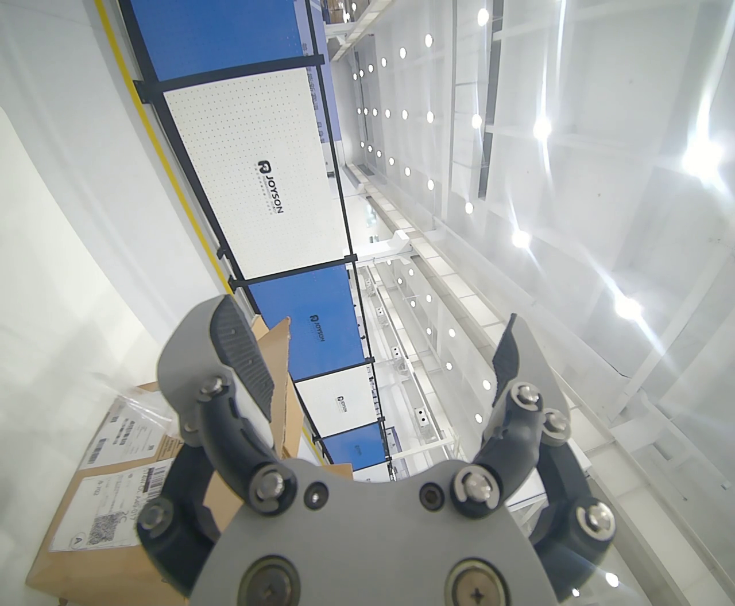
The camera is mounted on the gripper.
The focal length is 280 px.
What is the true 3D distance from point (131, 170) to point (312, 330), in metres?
2.070 m

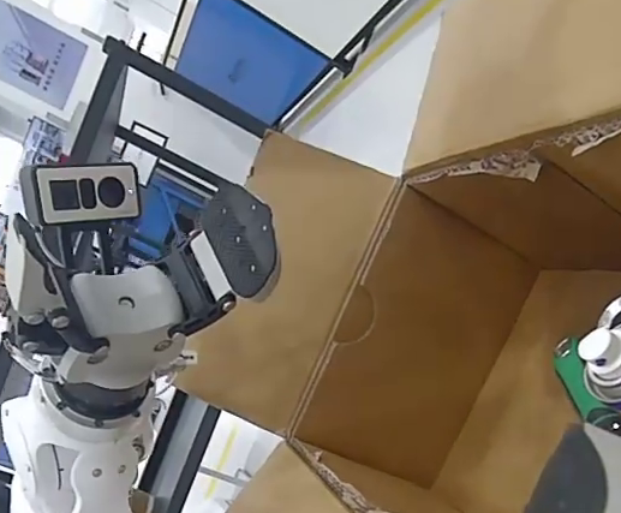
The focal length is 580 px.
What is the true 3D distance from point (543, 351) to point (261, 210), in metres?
0.283 m

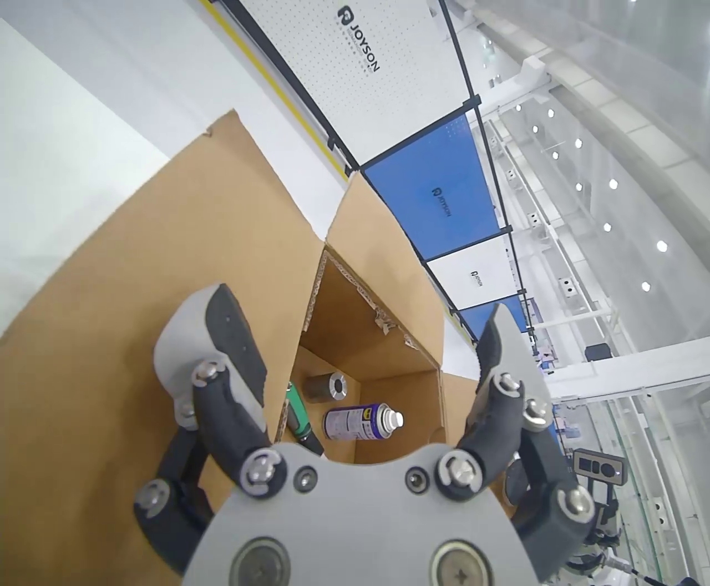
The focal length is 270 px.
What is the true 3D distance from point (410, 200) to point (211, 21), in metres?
1.994 m

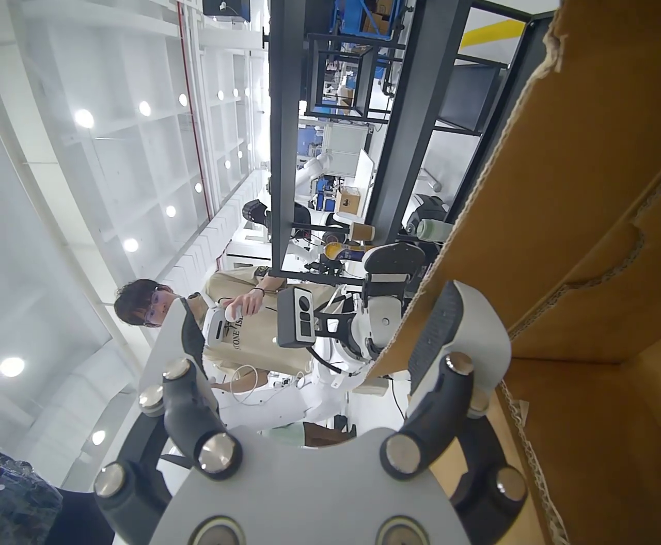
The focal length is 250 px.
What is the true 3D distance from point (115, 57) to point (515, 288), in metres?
5.390 m

